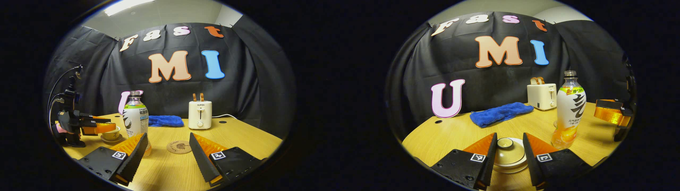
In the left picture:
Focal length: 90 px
viewer distance to point <133, 143>: 10 cm
the teacup located at <111, 135>–the round cork coaster located at <179, 146> distance: 27 cm
the teacup located at <111, 135> camera distance: 25 cm
far object point <230, 131> vs the round cork coaster located at <179, 146>: point <230, 131>
point <130, 107> or point <156, 38> farther away: point <156, 38>
camera depth of point <195, 129>: 44 cm
